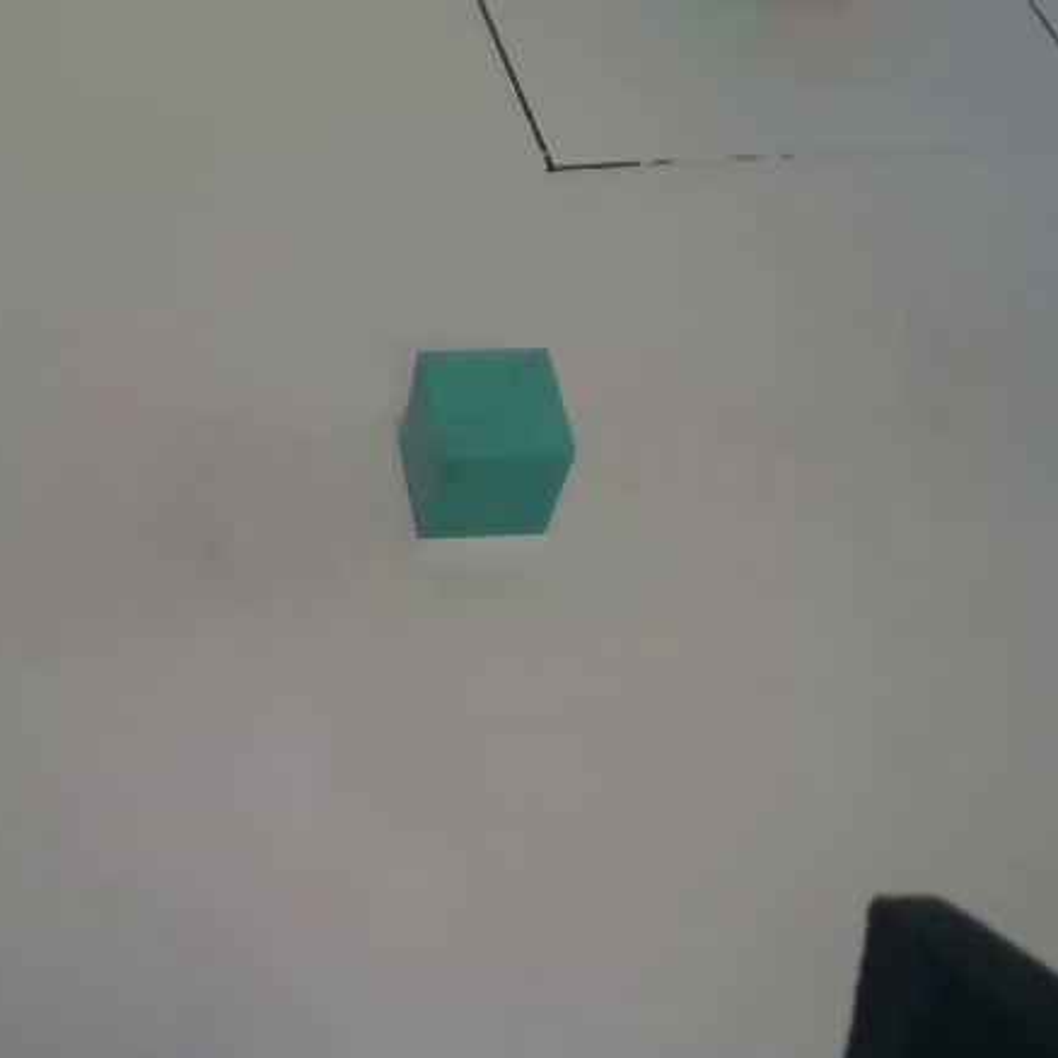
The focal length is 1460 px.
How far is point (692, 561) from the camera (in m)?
0.432
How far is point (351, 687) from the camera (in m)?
0.396
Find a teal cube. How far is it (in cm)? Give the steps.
Position in the image: (489, 448)
Edges: (486, 351), (486, 535)
Size in the image = 535 - 351 = 184 px
Real size: about 5.3 cm
Depth = focal length * real size / size in the image = 1460 * 5.3 / 184 = 42.1 cm
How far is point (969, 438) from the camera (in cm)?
47.1
